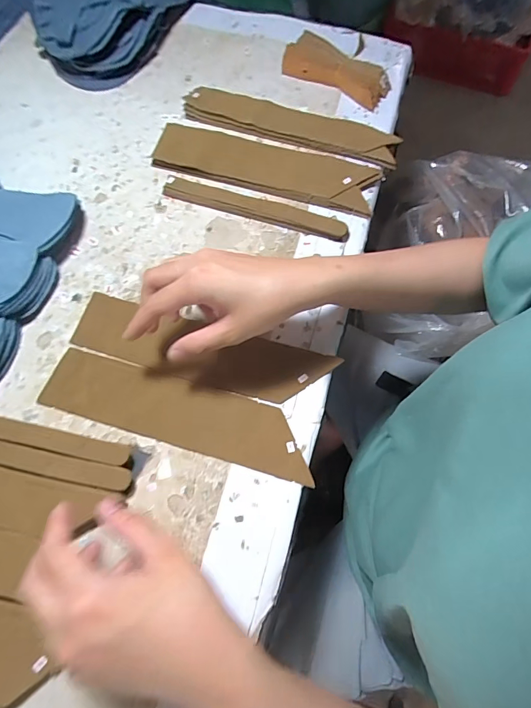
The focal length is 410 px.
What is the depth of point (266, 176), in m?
0.43
